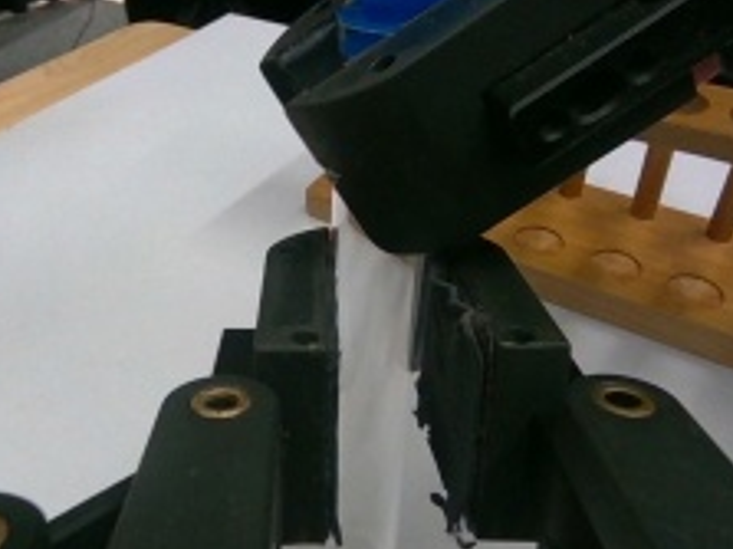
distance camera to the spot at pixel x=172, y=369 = 0.261 metres.
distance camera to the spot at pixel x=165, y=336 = 0.274 metres.
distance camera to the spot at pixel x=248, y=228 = 0.327 metres.
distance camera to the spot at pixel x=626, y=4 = 0.088 metres.
